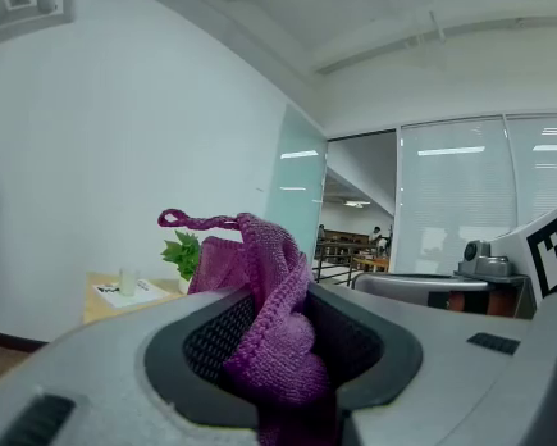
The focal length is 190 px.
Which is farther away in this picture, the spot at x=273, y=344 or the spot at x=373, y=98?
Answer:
The spot at x=373, y=98.
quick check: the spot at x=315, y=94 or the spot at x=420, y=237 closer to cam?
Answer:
The spot at x=420, y=237 is in front.
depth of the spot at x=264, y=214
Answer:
It's roughly 1.76 m from the lens.
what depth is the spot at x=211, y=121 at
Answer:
It's 1.29 m away.
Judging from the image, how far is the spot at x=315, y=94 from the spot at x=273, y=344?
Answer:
That's roughly 3.11 m.
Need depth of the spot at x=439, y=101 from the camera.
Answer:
I'd estimate 1.40 m.
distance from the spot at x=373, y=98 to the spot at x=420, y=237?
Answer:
Close to 1.72 m.
